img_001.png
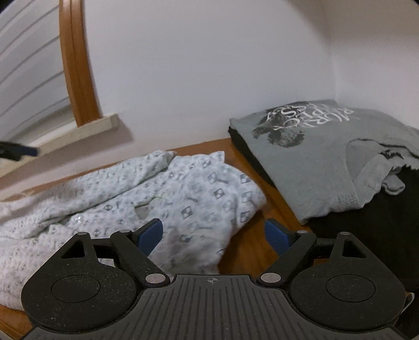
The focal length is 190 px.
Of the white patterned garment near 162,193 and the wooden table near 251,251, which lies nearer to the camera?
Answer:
wooden table
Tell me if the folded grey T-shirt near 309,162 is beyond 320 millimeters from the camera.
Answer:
no
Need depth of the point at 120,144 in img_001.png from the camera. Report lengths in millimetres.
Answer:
413
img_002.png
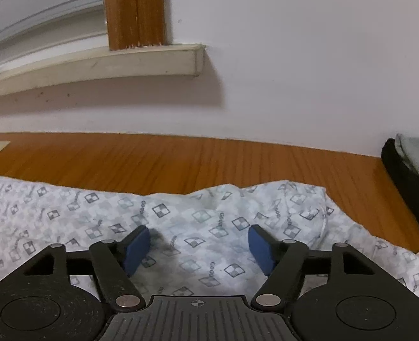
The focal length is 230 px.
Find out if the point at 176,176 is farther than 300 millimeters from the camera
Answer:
no
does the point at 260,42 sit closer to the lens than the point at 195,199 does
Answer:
no
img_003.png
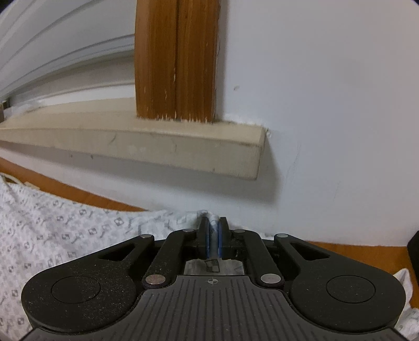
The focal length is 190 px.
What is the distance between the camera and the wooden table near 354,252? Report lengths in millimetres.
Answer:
175
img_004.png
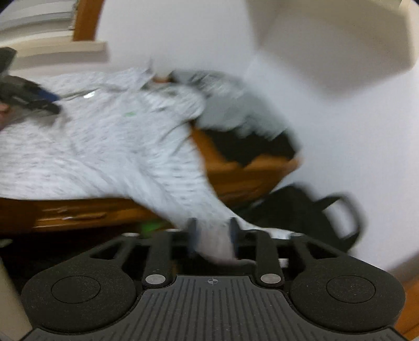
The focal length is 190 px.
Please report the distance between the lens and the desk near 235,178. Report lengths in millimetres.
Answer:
471
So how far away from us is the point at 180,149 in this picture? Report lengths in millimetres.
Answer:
360
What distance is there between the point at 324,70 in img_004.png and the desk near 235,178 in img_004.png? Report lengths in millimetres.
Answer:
437
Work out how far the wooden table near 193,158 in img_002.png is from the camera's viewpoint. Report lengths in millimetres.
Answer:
249
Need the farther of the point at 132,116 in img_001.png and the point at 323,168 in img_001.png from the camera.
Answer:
point at 132,116 in img_001.png
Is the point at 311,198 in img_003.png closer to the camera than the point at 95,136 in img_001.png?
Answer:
yes
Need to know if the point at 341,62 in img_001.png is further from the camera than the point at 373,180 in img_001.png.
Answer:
yes
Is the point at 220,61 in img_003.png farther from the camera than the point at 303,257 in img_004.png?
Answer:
yes
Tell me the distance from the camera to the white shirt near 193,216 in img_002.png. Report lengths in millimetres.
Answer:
151
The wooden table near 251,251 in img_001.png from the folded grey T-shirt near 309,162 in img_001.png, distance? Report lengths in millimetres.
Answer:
109
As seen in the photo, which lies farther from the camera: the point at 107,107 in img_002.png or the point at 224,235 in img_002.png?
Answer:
point at 107,107 in img_002.png
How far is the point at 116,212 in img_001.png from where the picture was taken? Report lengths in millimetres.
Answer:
214
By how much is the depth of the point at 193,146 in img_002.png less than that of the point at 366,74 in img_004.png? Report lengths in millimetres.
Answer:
85
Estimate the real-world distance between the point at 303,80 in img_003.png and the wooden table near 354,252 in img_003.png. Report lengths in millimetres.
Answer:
197
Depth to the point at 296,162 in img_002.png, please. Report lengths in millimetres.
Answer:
249
